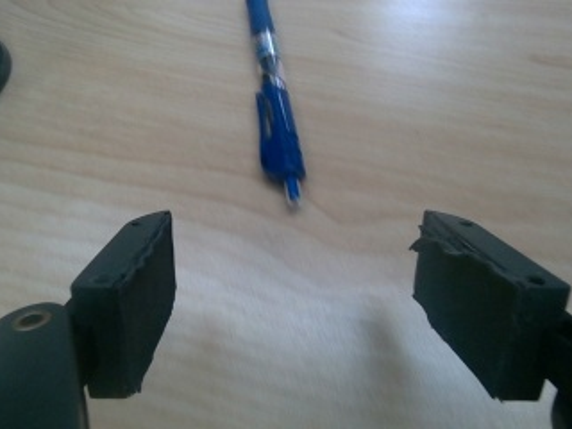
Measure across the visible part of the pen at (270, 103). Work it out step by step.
True span ≈ 1.4 cm
Opposite edges: (257, 106), (288, 99)
Apparent span = √((288 - 257)² + (106 - 99)²) = 32 px
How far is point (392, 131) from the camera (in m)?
0.161
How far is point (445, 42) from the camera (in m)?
0.188
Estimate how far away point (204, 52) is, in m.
0.194
